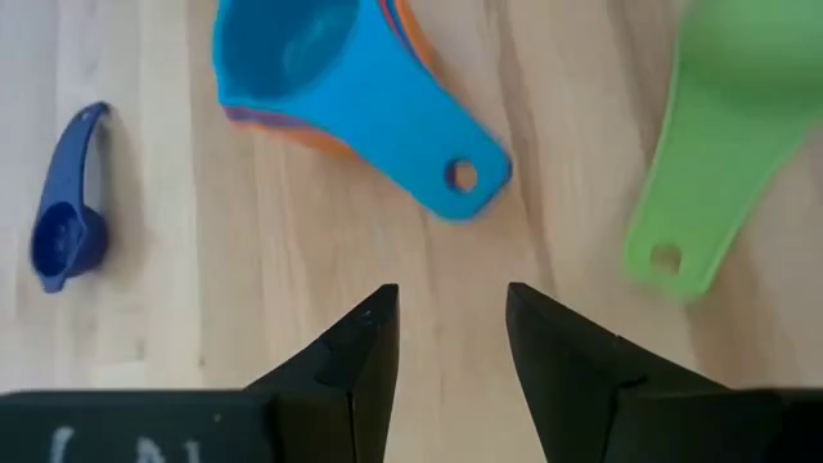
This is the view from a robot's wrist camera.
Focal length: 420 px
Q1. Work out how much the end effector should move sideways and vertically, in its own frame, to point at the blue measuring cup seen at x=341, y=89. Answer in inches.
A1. Left by 1.4 inches and up by 2.1 inches

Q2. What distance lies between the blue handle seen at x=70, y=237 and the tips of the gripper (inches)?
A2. About 11.7 inches

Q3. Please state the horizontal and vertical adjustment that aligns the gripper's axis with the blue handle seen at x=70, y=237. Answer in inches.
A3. Left by 9.6 inches and down by 1.6 inches

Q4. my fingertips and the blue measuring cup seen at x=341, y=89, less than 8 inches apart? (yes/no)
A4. Yes

